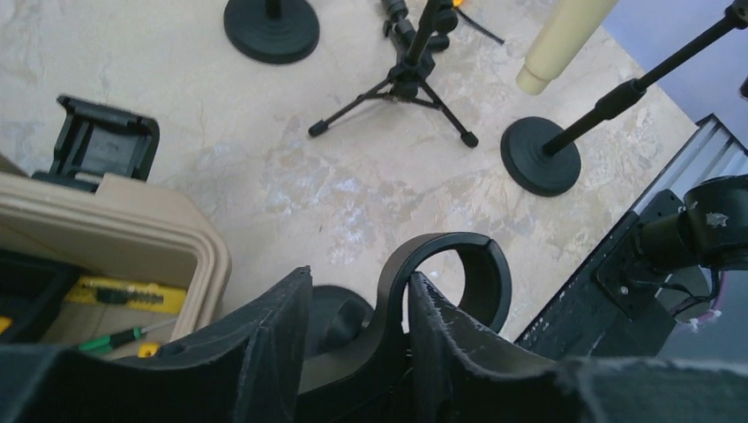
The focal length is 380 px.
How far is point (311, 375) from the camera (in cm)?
13.6
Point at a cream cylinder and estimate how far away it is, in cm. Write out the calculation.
Pixel: (570, 30)
Edge pixels: (544, 25), (578, 51)
Span in pixels = √((578 − 544)² + (51 − 25)²) = 43 px
Physical span ≈ 3.0 cm
Distance = focal length × physical span ÷ span in pixels = 380 × 3.0 ÷ 43 = 26.5 cm
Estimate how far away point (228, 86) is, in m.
0.414
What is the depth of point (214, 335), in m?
0.081
